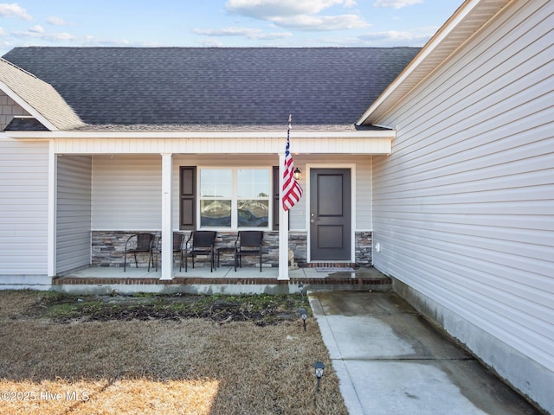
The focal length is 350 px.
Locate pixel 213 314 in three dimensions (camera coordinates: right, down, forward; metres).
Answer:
(-0.91, 1.53, 4.96)

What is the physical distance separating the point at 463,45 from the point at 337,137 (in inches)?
100

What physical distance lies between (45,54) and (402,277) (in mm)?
10677

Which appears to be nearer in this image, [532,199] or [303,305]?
[532,199]

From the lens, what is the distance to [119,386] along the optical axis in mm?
2867

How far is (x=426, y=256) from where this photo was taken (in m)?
4.59

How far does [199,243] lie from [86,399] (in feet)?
14.4

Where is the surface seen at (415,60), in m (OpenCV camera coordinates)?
(1.67, -1.78, 4.18)

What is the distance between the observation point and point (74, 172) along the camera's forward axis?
6.72 meters

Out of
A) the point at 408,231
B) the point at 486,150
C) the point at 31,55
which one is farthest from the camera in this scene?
the point at 31,55

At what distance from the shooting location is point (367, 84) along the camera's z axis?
812cm

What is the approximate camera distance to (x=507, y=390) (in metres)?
2.81

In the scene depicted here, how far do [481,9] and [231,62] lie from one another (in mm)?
7248

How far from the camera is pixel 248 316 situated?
4.84 metres

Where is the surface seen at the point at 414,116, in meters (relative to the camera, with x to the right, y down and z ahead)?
(2.00, -1.33, 5.04)

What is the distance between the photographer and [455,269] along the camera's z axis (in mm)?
3797

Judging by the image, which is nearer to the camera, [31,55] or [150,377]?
[150,377]

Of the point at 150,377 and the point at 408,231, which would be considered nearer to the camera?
the point at 150,377

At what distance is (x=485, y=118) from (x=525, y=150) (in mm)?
669

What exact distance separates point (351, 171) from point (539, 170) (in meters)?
4.80

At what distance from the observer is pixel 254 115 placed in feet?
23.2

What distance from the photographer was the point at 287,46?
996 cm

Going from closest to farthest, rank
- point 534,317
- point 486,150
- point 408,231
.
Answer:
point 534,317
point 486,150
point 408,231
